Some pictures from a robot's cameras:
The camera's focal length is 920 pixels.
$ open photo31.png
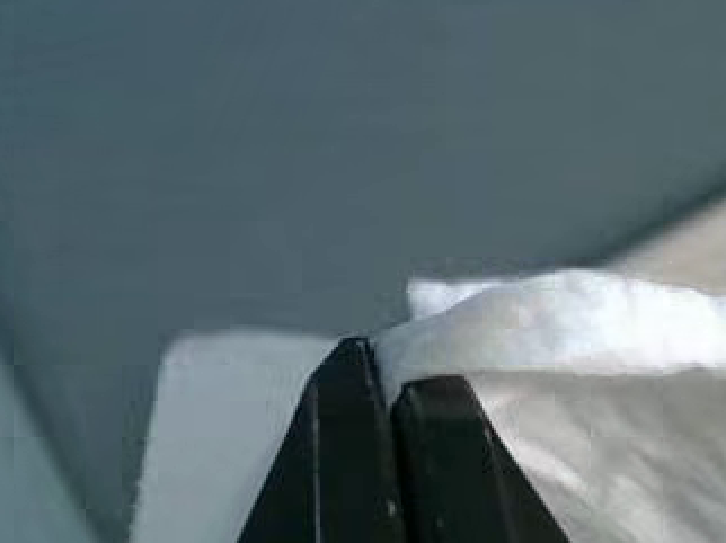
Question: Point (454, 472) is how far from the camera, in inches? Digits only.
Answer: 3.1

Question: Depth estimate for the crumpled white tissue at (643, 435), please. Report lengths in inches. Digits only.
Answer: 4.3

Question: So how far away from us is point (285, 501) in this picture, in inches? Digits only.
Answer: 3.0

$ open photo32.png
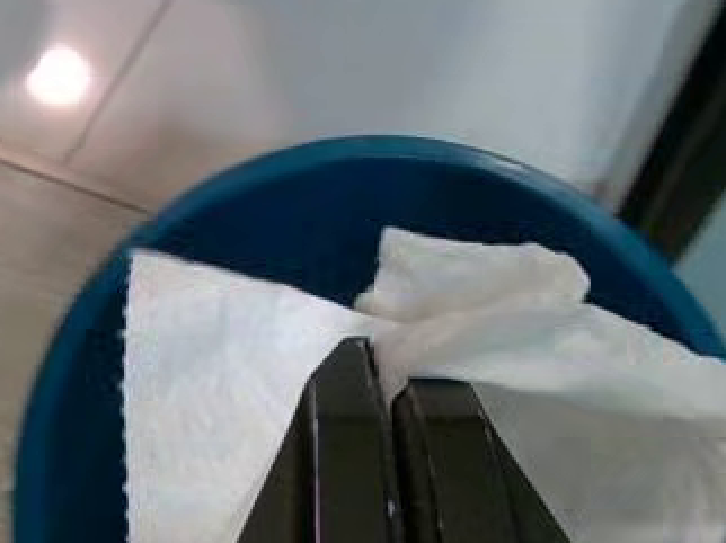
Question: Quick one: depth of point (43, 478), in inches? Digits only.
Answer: 13.0

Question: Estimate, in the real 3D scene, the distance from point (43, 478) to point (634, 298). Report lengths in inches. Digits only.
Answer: 9.7

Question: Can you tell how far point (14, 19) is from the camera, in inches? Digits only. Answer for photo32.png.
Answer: 31.9

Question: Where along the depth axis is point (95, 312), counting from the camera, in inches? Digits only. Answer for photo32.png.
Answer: 14.0

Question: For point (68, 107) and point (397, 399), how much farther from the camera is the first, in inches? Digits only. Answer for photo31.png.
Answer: 9.4

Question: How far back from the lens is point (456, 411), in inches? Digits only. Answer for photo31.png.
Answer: 3.4

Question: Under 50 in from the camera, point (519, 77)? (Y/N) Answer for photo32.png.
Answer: Y

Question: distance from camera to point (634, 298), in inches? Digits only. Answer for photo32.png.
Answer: 15.3

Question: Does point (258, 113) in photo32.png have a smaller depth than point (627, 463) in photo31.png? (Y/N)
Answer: N

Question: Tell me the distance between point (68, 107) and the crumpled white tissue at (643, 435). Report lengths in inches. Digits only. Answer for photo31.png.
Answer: 10.8

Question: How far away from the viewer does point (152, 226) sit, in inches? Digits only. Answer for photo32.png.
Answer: 14.7

